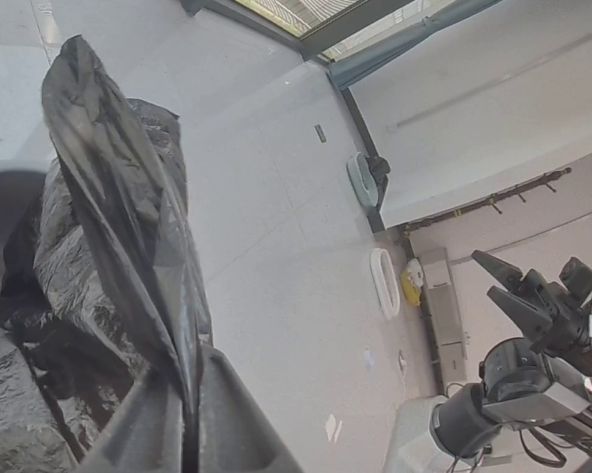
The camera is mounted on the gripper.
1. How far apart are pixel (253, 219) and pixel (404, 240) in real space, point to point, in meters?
Just about 2.858 m.
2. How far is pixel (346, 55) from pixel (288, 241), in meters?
Around 2.176 m, point to point.
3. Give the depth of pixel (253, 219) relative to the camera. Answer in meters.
That's 0.995 m.
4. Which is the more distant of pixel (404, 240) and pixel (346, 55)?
Pixel (404, 240) is the farther one.
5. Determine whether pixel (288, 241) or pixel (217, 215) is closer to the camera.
Pixel (217, 215), it seems.
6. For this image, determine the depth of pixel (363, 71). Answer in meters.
I'd say 2.566 m.
